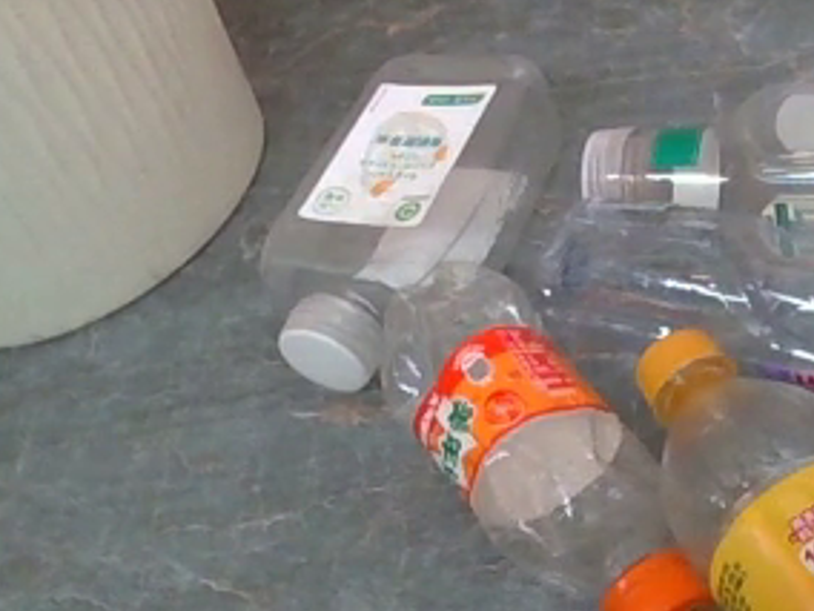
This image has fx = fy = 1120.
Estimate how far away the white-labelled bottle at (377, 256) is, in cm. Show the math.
Real size ≈ 16.9 cm
Opposite edges: (298, 372), (514, 58)
Size in the image = √((514 - 298)² + (372 - 58)²) = 381 px
Depth = focal length · real size / size in the image = 1120 · 16.9 / 381 = 49.7 cm
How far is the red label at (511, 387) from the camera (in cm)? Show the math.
Real size ≈ 5.7 cm
Opposite edges: (421, 443), (563, 356)
Size in the image = √((563 - 421)² + (443 - 356)²) = 167 px
Depth = focal length · real size / size in the image = 1120 · 5.7 / 167 = 38.2 cm
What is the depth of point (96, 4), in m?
0.464
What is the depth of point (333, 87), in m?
0.626
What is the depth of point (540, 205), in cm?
50.8
